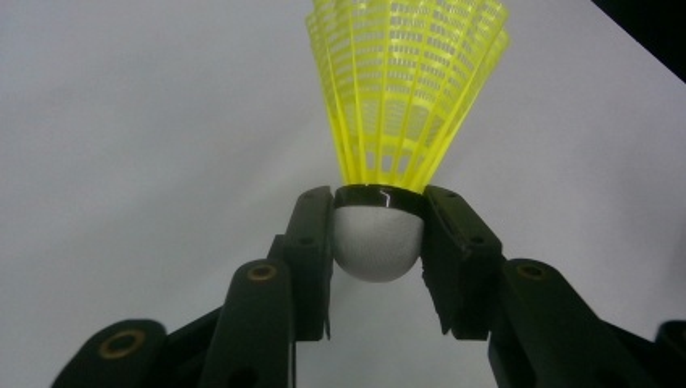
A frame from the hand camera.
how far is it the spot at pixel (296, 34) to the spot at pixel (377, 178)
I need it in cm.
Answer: 17.5 cm
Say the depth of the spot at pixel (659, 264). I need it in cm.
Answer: 23.9 cm
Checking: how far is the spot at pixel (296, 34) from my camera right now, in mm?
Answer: 226 mm
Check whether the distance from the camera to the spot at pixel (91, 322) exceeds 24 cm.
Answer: No
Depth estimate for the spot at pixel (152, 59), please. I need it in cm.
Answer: 19.0 cm
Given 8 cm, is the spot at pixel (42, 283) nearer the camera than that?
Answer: No
